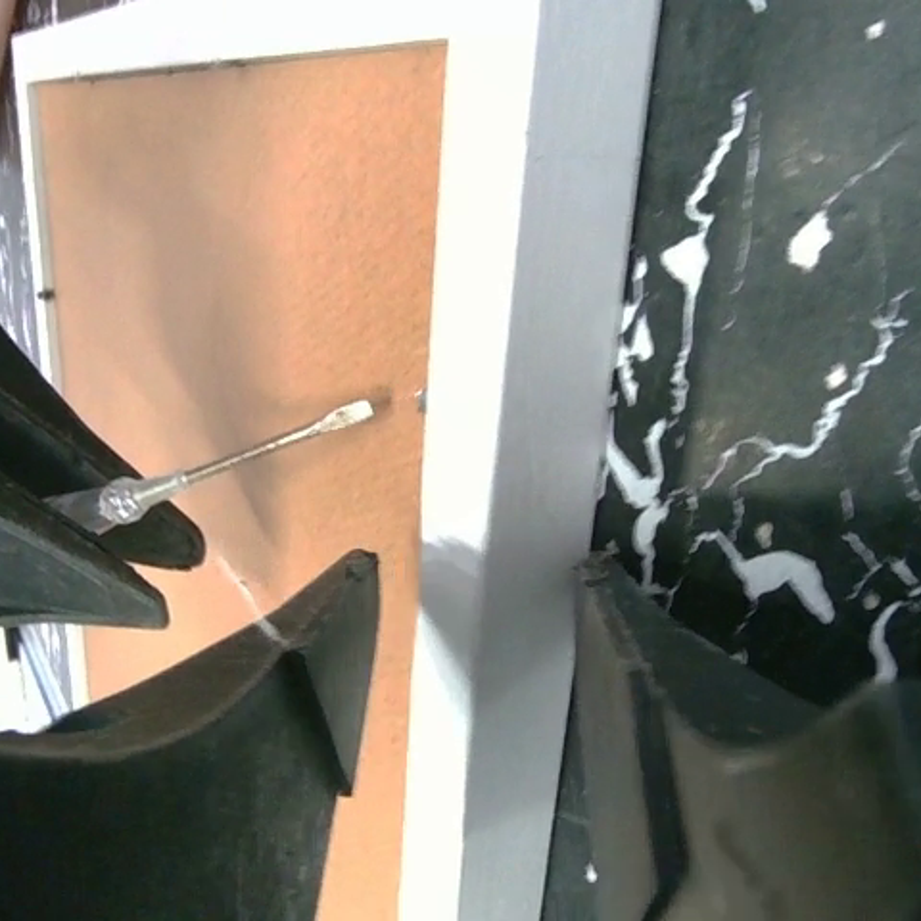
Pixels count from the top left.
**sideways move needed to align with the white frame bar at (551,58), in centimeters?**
right 1.3 centimeters

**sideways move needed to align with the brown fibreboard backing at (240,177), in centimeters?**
left 6.0 centimeters

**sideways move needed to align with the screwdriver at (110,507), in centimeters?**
left 8.7 centimeters

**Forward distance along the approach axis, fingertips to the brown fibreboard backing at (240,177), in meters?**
approximately 0.108 meters

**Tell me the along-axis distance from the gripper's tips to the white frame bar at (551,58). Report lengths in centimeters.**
approximately 3.6 centimeters

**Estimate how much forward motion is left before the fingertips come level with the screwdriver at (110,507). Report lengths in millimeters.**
approximately 37 millimeters

